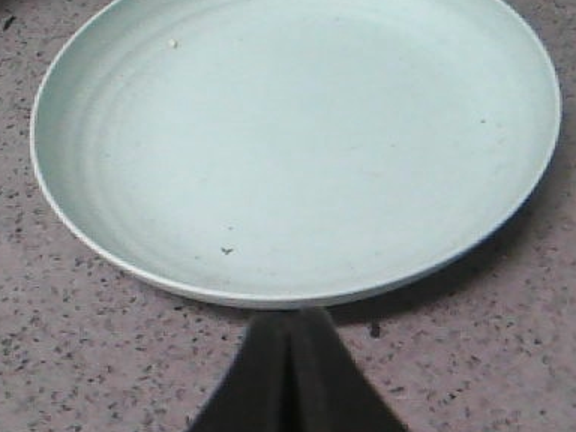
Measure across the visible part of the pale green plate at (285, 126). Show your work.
True size ~ 19.4 cm
Edge pixels: (32, 126), (558, 126)
Size in pixels = 558 - 32 = 526 px
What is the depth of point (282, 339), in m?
0.101
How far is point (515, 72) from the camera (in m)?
0.299
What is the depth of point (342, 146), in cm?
29.3
